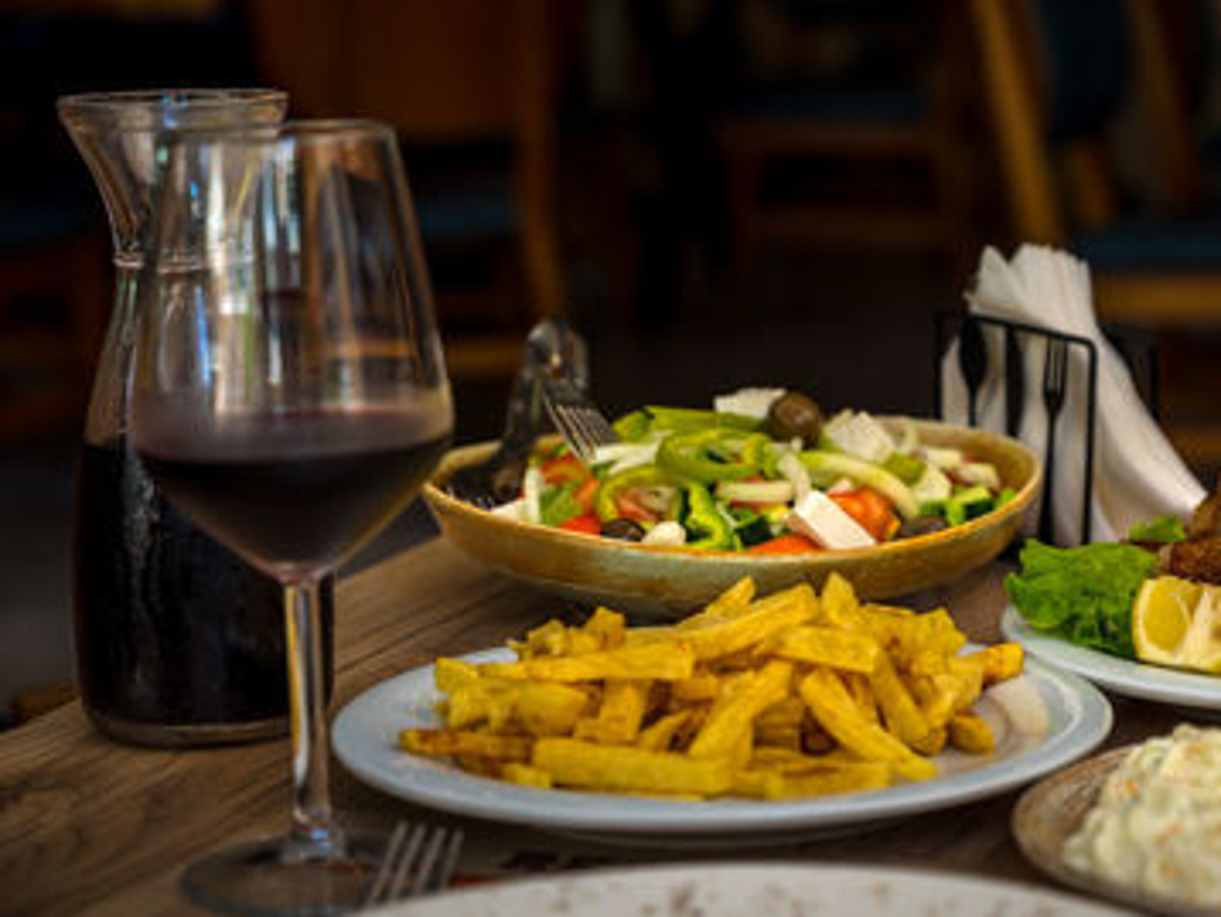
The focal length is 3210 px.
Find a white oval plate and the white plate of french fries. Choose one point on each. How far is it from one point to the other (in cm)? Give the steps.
White oval plate: pixel (1014, 717), depth ≈ 106.1 cm
White plate of french fries: pixel (721, 720), depth ≈ 97.9 cm
Offset across the image ≈ 9.4 cm
Depth offset = 106.1 − 97.9 = 8.2 cm
Total distance = √(offset across the image² + depth offset²) = √(9.4² + 8.2²) = 12.5 cm
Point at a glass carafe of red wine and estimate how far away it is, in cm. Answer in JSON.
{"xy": [127, 533], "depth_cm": 108.0}
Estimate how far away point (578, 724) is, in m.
0.996
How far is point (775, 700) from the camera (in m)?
0.996
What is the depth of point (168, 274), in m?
0.884
